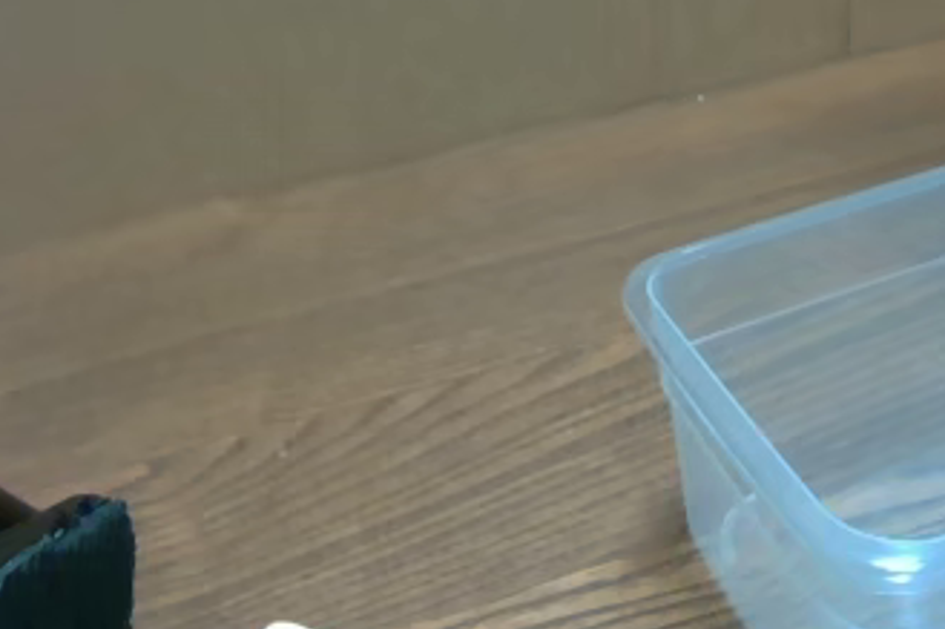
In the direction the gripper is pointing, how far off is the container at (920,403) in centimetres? Roughly 21.4 centimetres
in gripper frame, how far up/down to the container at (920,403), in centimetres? Down 14.3 centimetres
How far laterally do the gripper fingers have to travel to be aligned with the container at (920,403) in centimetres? Right 12.9 centimetres
